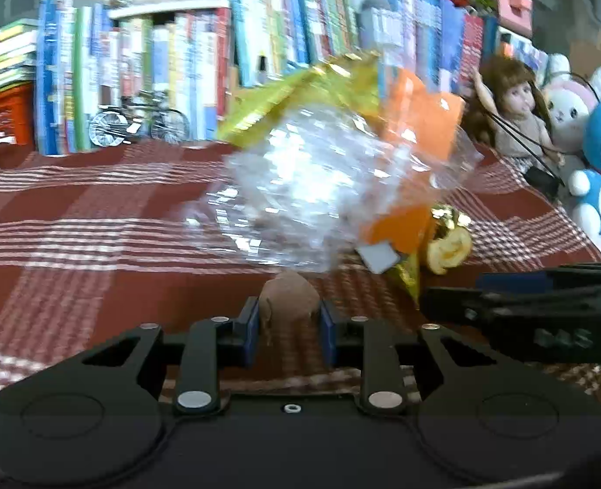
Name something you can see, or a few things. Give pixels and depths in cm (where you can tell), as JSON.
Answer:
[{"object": "doll", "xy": [508, 108], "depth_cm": 45.8}, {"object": "brown scrap", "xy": [290, 301], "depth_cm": 14.2}, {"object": "crumpled clear plastic bag", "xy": [307, 196]}, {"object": "orange wrapper", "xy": [416, 126], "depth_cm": 19.9}, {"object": "small model bicycle", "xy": [137, 124], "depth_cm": 47.3}, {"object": "red plaid cloth", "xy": [54, 235], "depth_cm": 23.7}]

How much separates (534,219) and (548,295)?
318 millimetres

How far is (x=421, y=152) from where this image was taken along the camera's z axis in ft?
0.649

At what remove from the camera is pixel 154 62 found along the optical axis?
45.3cm

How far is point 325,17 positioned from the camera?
48.7 cm

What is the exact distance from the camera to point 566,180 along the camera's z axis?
1.263ft

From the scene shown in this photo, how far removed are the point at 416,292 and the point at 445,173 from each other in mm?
88

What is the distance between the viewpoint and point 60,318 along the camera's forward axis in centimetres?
16.8

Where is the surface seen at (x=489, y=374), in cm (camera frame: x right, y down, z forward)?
(4.5, 3.1, 6.4)

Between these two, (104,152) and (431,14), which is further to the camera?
(431,14)

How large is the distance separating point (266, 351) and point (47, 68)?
565 millimetres

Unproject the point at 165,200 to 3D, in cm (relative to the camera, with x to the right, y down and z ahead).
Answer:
(-13.8, -4.4, 31.2)

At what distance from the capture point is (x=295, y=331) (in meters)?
0.194

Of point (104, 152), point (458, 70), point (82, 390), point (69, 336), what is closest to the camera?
point (82, 390)

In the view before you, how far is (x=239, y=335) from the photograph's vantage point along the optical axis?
0.328 ft

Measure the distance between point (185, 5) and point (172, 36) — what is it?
0.203ft

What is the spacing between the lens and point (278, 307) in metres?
0.141

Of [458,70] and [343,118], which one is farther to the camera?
[458,70]
